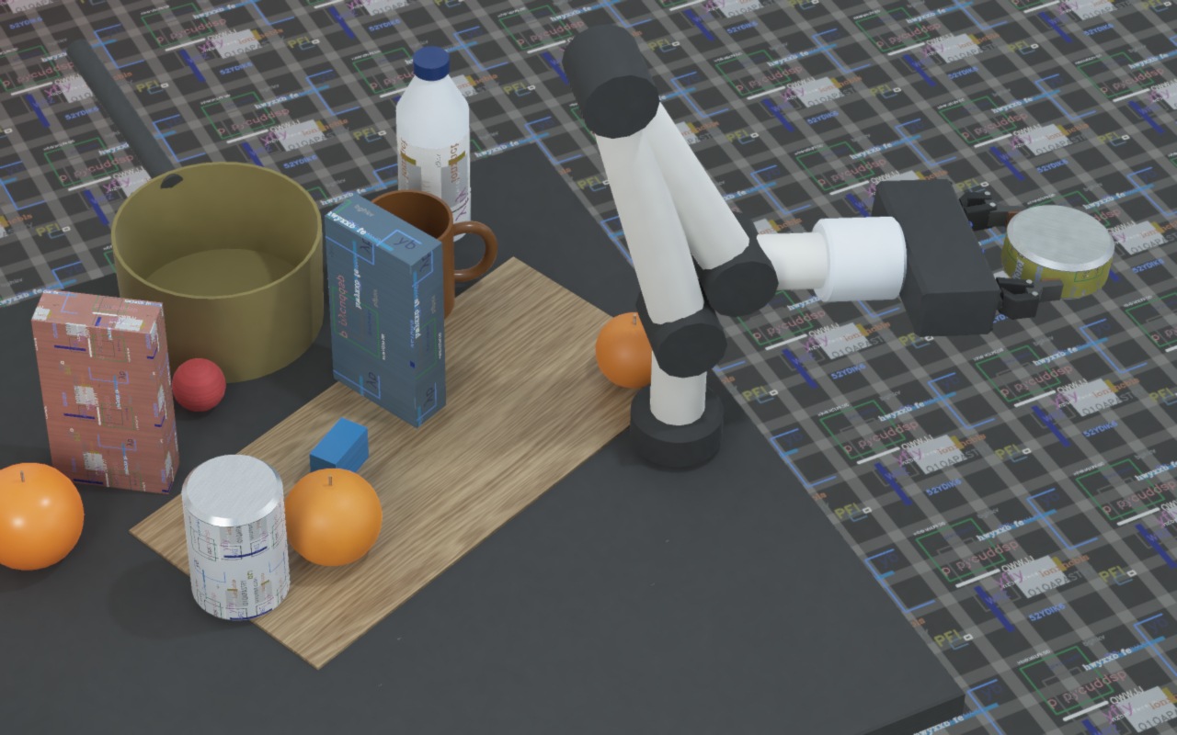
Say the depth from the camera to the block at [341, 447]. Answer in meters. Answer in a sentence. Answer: The photo places the block at [341, 447] at a depth of 2.43 m.
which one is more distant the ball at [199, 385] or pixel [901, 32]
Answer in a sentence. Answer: Of the ball at [199, 385] and pixel [901, 32], the one sitting further away is pixel [901, 32].
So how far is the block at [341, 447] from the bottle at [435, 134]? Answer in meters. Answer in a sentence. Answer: A straight line from the block at [341, 447] to the bottle at [435, 134] would be 0.30 m long.
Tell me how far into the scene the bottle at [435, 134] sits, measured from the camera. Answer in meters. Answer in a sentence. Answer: The bottle at [435, 134] lies at roughly 2.57 m from the camera.
